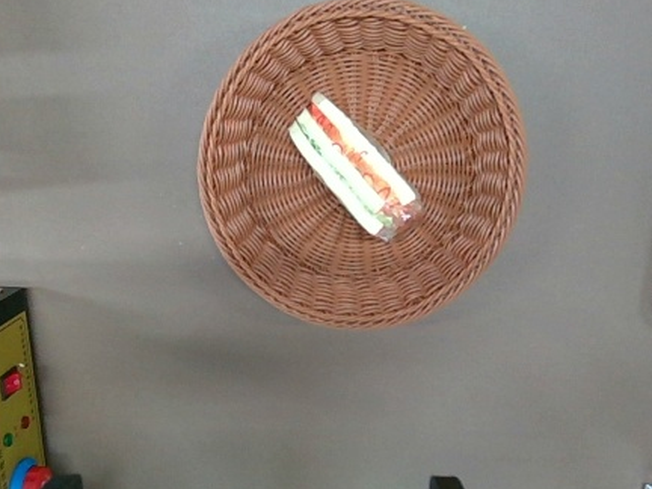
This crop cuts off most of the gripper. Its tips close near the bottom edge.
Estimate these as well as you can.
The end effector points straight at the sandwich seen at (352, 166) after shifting 5 centimetres to the right and 11 centimetres up.
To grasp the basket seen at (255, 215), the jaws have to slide left.
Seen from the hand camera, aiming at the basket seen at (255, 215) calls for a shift up.
